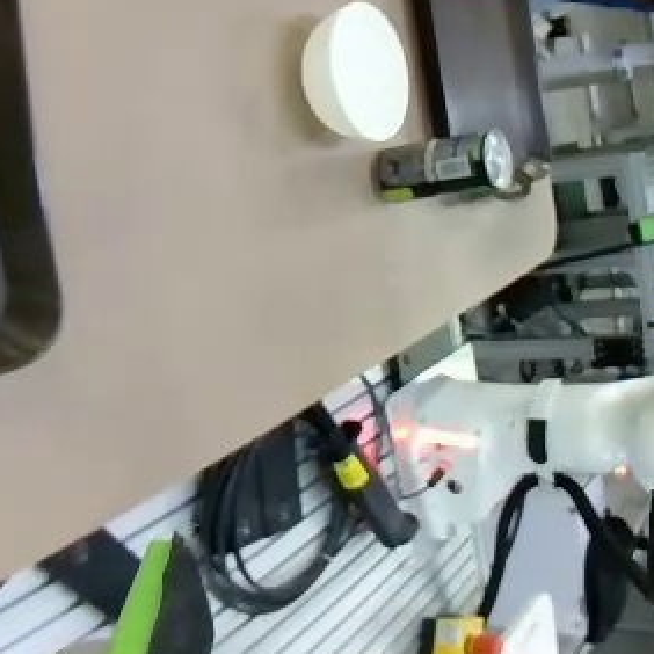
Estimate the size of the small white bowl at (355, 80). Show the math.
Real size: about 10.8 cm
Opposite edges: (355, 3), (355, 137)
Apparent size = 137 - 3 = 134 px
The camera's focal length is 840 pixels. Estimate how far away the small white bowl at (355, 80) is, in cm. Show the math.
Distance from the camera = focal length * real size / apparent size = 840 * 10.8 / 134 = 67.7 cm
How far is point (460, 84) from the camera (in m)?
0.92
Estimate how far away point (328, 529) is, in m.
0.88
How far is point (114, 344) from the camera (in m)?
0.49
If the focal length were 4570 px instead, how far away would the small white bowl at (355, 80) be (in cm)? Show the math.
Distance from the camera = focal length * real size / apparent size = 4570 * 10.8 / 134 = 368.3 cm
